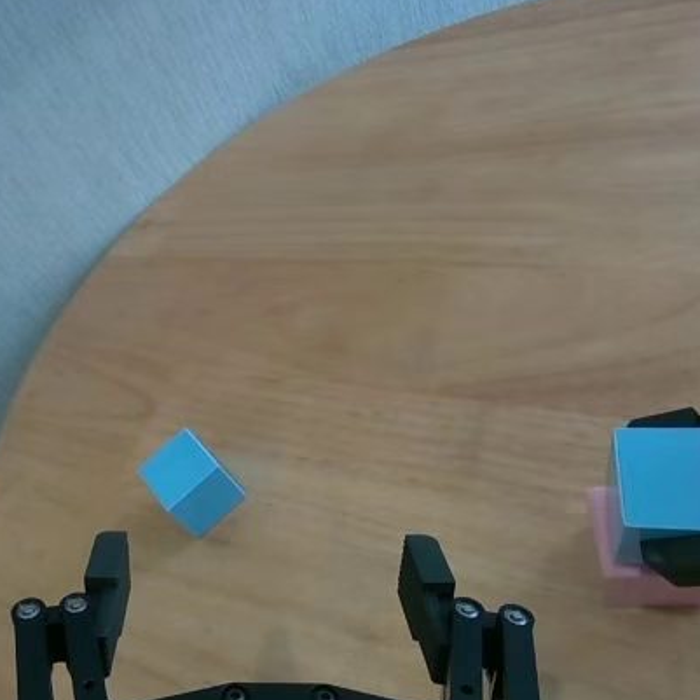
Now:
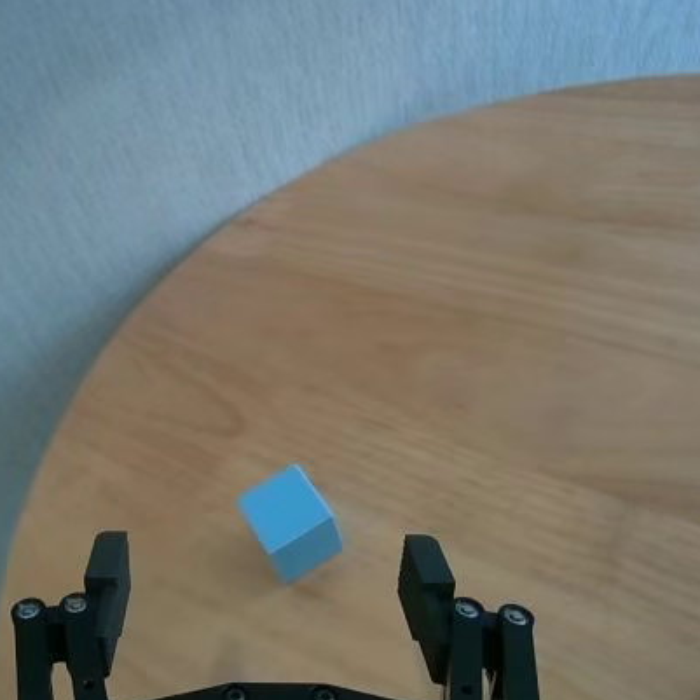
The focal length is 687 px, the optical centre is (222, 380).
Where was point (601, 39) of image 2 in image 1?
out of view
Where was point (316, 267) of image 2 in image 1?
[207, 251]
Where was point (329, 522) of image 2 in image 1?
[217, 473]
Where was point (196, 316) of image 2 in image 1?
[107, 318]
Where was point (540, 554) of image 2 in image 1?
[412, 464]
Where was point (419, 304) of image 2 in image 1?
[298, 264]
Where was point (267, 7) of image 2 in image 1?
[112, 25]
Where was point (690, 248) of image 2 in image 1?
[529, 162]
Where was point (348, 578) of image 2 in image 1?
[250, 521]
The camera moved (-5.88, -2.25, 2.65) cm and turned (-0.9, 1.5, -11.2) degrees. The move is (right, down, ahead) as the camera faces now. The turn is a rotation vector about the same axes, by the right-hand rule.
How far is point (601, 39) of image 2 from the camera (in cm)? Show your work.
Same point in image 1: out of view, so can't triangulate
Depth ≈ 50.8 cm
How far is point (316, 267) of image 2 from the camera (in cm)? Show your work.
Same point in image 1: (207, 251)
Lens distortion: small
Corrected for the turn = (207, 251) rotated by (0.9, -1.5, 11.2) degrees = (216, 238)
Shift in x = 216 - 316 = -100 px
Pixels from centre = 216 - 222 = -6 px
Depth = (focal length × move right - pixels from centre × move ahead) / shift = (687 × (-5.88) - (-6) × 2.65) / (-100) = (-4039.56 - (-15.9)) / (-100) = -4023.66 / (-100) = 40.2 cm
